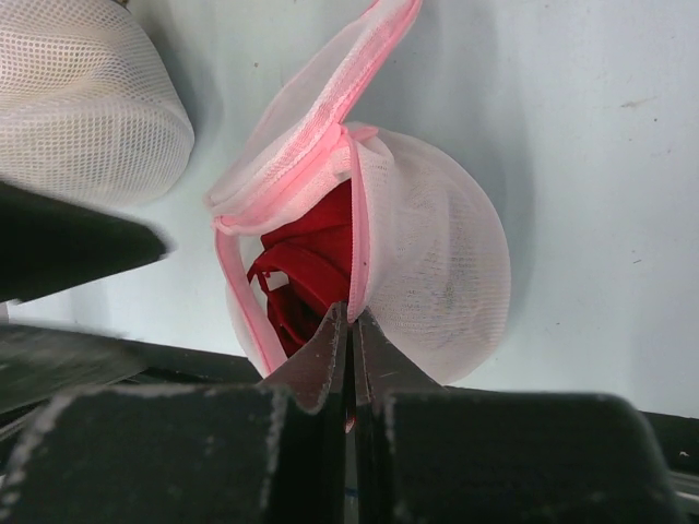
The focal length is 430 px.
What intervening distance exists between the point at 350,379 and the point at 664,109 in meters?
0.219

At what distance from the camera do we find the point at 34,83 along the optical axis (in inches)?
11.96

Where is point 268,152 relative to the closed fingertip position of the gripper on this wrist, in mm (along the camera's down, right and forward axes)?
(-62, -34, 23)

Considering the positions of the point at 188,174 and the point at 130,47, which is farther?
the point at 188,174

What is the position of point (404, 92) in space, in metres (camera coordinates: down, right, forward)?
(-0.113, 0.033, 0.279)

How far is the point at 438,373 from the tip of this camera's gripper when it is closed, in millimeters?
81

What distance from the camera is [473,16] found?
25.1cm

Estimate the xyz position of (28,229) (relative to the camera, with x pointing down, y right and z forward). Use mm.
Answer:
(-11, -105, 136)

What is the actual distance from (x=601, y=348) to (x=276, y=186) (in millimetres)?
197

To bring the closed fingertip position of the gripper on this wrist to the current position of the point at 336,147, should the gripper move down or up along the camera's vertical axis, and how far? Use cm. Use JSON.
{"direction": "up", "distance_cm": 6.2}

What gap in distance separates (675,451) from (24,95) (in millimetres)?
470

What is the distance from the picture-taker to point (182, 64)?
388mm

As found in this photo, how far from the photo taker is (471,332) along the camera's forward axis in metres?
0.211

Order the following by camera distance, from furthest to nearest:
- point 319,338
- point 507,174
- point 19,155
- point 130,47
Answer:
point 130,47 > point 19,155 > point 507,174 > point 319,338

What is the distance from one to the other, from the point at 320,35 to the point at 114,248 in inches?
9.28

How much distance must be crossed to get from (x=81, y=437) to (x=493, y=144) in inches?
10.19

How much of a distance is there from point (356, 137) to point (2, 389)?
133mm

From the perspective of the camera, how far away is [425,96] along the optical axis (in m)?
0.272

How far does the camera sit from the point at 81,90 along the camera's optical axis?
0.293m

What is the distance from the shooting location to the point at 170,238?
428 mm

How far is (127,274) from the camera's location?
477 millimetres

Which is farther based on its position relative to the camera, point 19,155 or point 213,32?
point 213,32

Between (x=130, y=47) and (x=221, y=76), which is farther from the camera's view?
(x=221, y=76)

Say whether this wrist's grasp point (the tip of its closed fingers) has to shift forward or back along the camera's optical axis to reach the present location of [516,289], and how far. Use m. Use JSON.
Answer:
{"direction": "forward", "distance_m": 0.107}

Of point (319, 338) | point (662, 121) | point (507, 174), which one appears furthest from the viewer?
point (507, 174)

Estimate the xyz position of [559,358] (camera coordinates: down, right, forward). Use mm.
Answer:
(55, 120, 249)

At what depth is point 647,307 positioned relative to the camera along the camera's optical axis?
8.77 inches
